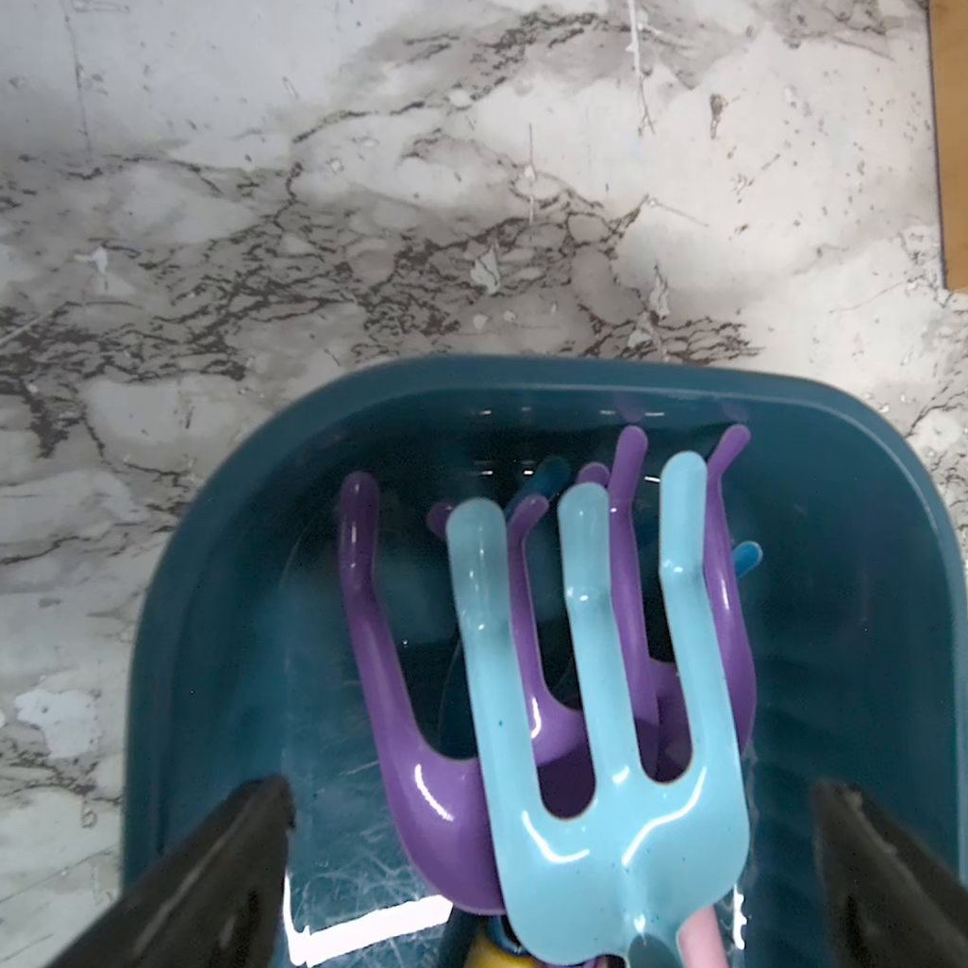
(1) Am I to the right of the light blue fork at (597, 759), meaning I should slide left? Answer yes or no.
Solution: No
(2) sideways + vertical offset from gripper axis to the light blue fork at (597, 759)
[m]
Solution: right by 0.010; down by 0.020
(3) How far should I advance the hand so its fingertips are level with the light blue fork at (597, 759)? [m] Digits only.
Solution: 0.025
